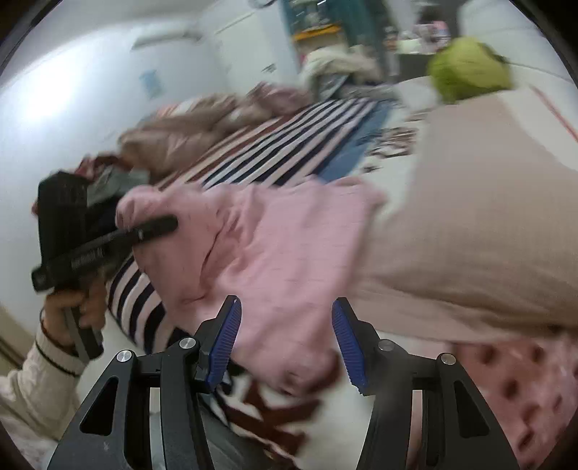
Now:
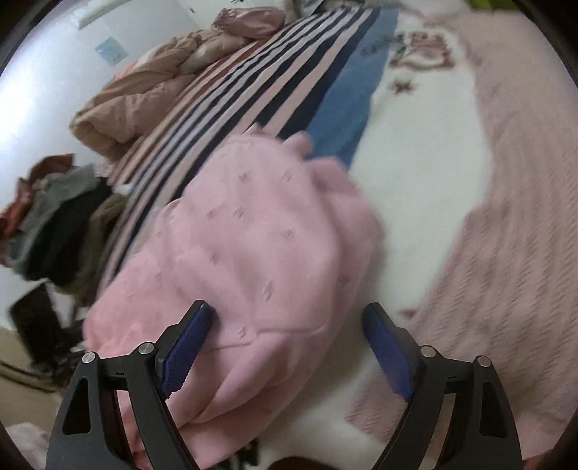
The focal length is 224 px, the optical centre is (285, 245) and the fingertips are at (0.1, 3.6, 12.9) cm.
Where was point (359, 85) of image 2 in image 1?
[344, 165]
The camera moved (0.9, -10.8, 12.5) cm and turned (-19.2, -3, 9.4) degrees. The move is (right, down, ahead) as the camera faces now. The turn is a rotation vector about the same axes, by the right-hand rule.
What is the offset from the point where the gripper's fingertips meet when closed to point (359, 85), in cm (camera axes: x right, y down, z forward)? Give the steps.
In image 1: (344, 165)
Lens distortion: too large to triangulate
Estimated depth ≈ 20.6 cm
Right of the camera ≈ 9.0 cm
Down from the camera ≈ -19.3 cm
Offset = (right, down, depth) - fingertips = (9.0, -19.3, 20.6) - (0.1, 3.6, 12.9) = (8.9, -22.9, 7.7) cm
If I closed now, would that point be between the fingertips? no
